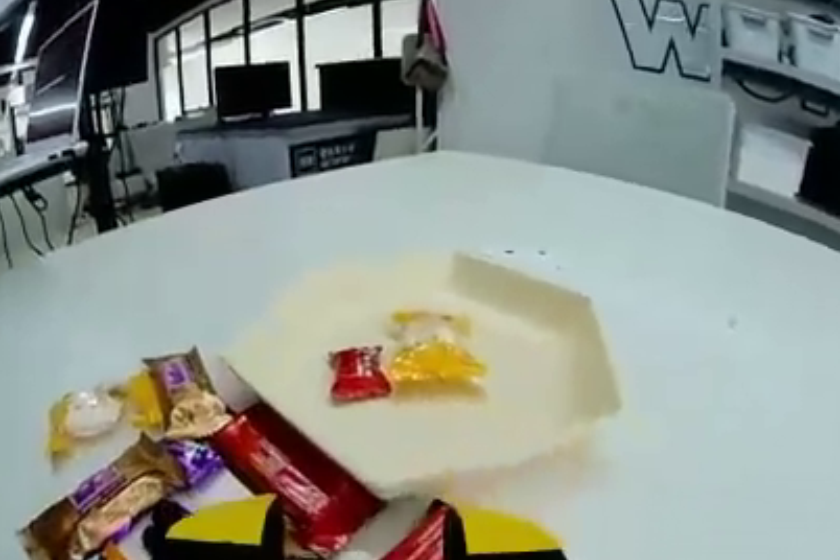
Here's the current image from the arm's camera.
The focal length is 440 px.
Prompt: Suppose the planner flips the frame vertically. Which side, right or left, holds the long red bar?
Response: Left.

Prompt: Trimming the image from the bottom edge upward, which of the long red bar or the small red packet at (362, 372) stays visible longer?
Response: The small red packet.

